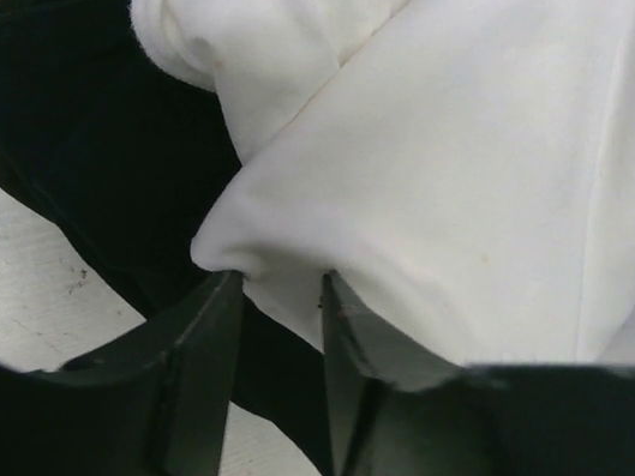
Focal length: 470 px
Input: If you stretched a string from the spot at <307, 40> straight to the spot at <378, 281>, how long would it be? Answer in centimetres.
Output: about 8.3 centimetres
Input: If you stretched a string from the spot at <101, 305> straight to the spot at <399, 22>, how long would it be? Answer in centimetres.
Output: about 16.5 centimetres
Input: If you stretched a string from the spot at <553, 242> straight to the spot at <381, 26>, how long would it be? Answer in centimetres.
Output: about 11.3 centimetres
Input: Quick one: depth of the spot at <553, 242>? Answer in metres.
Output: about 0.194 metres
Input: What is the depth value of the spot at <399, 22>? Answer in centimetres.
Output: about 14.3 centimetres
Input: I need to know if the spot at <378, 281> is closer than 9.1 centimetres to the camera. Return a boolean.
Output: false
